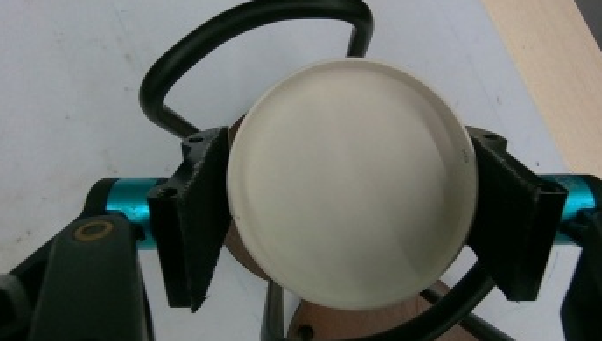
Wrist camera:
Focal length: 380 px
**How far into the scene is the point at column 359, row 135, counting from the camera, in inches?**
3.7 in

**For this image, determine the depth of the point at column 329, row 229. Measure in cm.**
9.3 cm

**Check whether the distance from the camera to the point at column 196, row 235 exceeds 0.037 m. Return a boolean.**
true

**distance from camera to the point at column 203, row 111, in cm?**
21.8 cm

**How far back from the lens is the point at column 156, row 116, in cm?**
9.4 cm

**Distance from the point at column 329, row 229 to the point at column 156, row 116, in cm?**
5.1 cm

